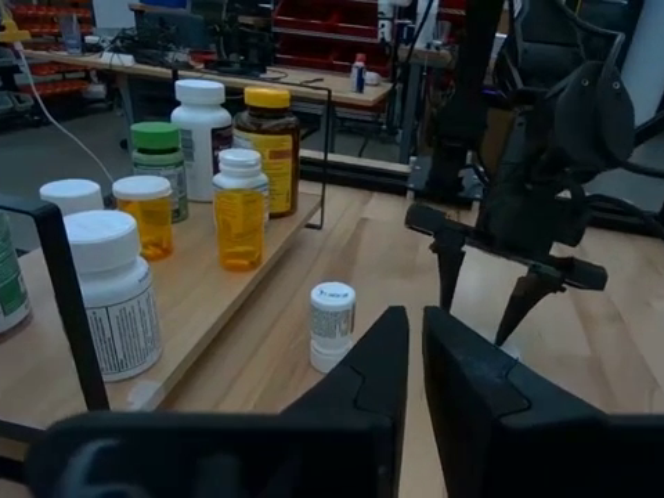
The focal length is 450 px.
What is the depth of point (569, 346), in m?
0.429
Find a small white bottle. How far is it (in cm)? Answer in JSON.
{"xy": [204, 119], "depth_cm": 48.4}
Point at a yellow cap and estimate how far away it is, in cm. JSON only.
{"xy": [262, 97], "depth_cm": 45.7}
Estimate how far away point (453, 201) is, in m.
0.743
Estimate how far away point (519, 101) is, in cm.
37.3
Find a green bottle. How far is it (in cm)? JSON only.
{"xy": [158, 157], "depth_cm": 43.4}
